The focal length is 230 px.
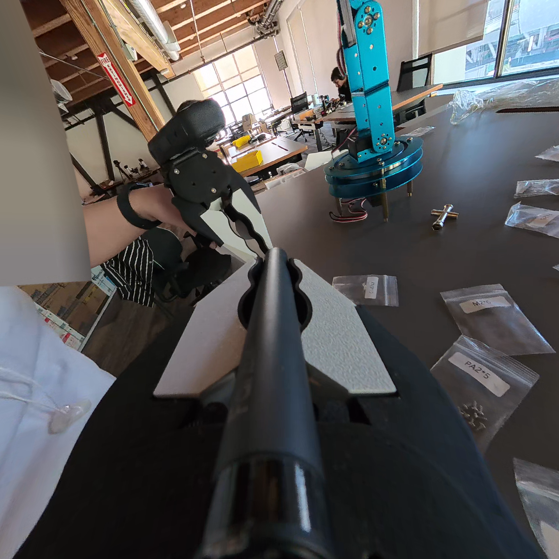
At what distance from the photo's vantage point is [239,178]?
29.5 cm

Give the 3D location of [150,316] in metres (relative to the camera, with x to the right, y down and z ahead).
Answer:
(-1.326, 0.375, 2.404)

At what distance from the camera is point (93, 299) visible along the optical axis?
2.79 m

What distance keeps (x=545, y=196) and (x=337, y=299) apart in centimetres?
30.9

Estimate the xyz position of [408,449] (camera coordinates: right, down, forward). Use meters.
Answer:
(0.027, 0.036, 0.049)

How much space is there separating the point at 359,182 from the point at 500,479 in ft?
0.89

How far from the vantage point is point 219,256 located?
5.815 ft

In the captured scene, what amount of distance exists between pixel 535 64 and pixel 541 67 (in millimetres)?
83

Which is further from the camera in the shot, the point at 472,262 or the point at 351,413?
the point at 472,262

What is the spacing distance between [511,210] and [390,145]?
0.14m

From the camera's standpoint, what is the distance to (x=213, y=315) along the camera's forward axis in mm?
90

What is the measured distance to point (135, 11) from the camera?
13.808ft

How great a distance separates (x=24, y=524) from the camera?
0.497ft

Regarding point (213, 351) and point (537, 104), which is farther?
point (537, 104)

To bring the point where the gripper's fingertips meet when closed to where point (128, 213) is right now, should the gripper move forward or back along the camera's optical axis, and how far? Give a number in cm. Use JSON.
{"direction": "forward", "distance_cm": 15.7}

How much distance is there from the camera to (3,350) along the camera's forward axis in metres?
0.18

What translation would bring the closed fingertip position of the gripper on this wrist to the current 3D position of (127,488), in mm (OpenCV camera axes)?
(-27, 52, -109)

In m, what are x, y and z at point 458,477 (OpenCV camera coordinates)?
(0.037, 0.041, 0.048)

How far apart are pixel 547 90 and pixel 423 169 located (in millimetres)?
301

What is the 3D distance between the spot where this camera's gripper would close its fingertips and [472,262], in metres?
0.19

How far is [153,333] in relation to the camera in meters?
2.15

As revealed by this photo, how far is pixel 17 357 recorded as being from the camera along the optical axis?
191mm

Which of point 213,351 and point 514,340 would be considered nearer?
point 213,351

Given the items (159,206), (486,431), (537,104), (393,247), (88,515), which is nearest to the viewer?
(88,515)

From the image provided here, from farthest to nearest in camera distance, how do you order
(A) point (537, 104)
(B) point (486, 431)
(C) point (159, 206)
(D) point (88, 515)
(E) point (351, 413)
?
(A) point (537, 104) → (C) point (159, 206) → (B) point (486, 431) → (E) point (351, 413) → (D) point (88, 515)

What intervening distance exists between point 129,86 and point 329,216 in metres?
3.52

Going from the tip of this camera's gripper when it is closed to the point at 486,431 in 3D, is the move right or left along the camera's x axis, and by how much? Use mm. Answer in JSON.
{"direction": "right", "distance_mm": 115}
